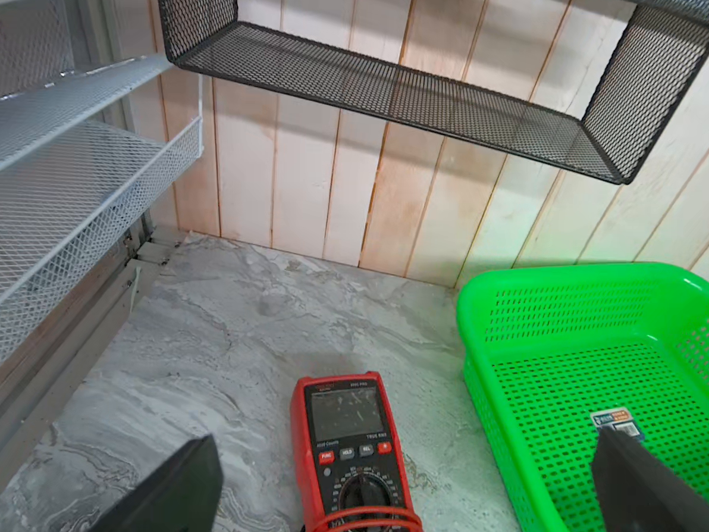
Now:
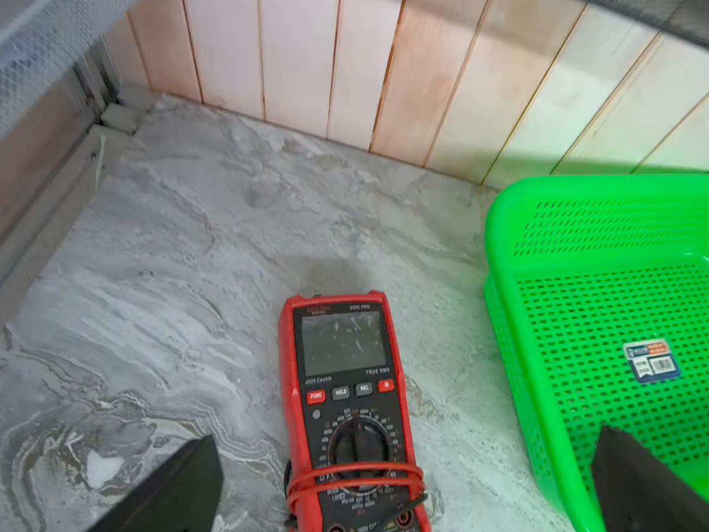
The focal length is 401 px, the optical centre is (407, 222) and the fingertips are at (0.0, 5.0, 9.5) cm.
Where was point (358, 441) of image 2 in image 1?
[364, 494]
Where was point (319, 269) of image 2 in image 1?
[321, 363]
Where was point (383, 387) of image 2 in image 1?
[382, 448]
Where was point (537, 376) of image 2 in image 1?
[517, 443]
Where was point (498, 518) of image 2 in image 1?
out of view
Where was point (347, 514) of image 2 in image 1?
out of view
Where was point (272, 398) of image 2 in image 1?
[283, 477]
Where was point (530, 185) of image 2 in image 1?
[488, 277]
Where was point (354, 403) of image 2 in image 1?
[359, 462]
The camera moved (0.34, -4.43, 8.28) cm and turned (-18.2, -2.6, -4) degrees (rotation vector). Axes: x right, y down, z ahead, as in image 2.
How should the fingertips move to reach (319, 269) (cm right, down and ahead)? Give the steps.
In image 1: (321, 363)
Lens distortion: small, but non-square pixels can throw off triangulation
Estimated depth ≈ 35.1 cm
Right of the camera ≈ -7.6 cm
Down from the camera ≈ 3.8 cm
Offset = (right, down, depth) - fingertips = (-7.6, 3.8, 35.1) - (0.0, 5.0, 9.5) = (-7.6, -1.2, 25.6) cm
If I closed now, would that point be between the fingertips? no
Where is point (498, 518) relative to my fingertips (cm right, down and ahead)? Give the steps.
In image 1: out of view, so can't triangulate
Estimated depth ≈ 28.7 cm
Right of the camera ≈ 6.6 cm
Down from the camera ≈ 19.8 cm
Offset = (right, down, depth) - fingertips = (6.6, 19.8, 28.7) - (0.0, 5.0, 9.5) = (6.6, 14.8, 19.2) cm
If I closed now, would that point be between the fingertips? no
